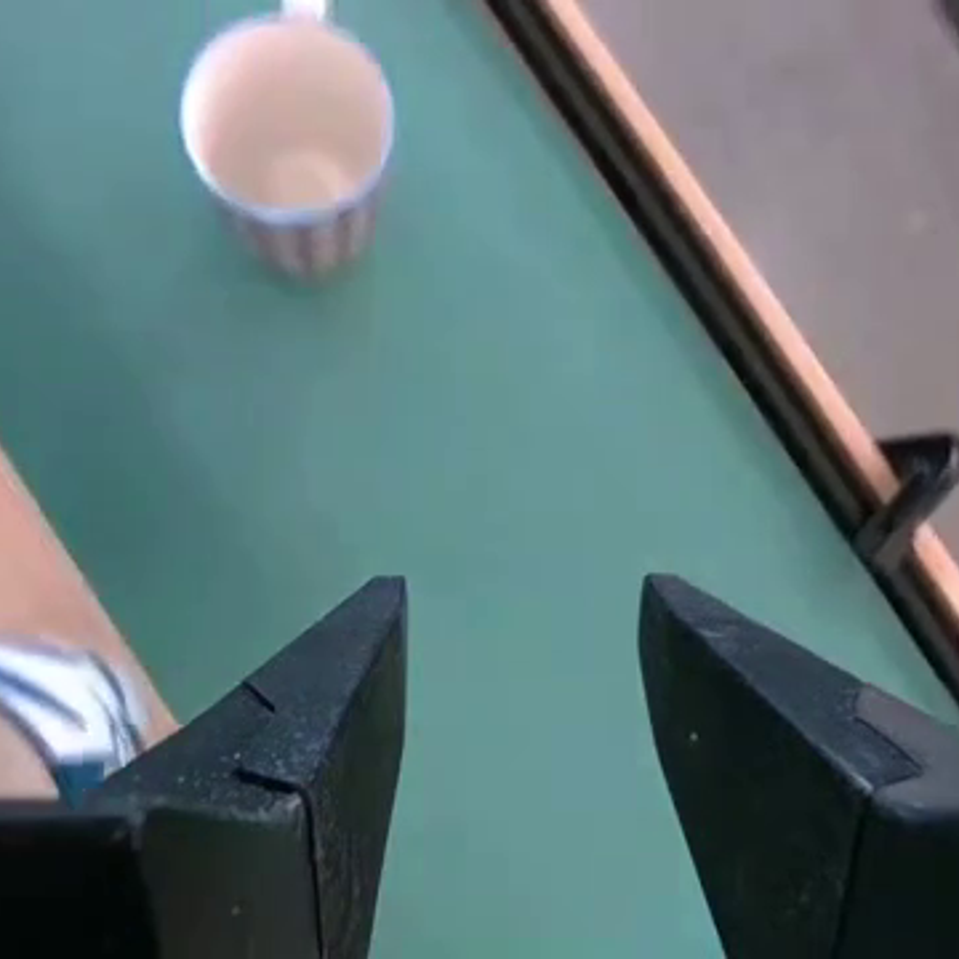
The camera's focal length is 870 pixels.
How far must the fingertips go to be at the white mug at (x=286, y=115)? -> 353 millimetres
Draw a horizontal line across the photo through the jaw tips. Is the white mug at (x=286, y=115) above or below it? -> above
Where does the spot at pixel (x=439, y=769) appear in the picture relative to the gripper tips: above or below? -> below
